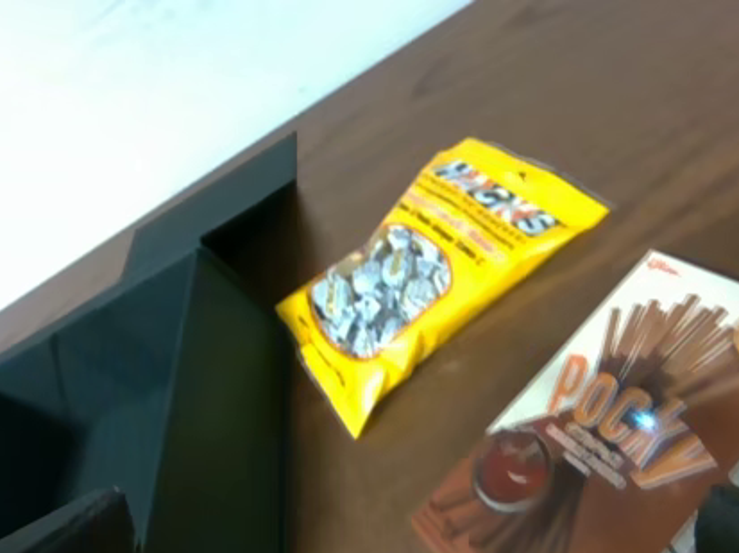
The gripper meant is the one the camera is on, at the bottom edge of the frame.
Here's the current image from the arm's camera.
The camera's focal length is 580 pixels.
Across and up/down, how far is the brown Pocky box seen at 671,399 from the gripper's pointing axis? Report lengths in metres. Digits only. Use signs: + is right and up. 0.090, -0.035
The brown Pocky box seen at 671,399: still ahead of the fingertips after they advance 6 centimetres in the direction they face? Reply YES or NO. YES
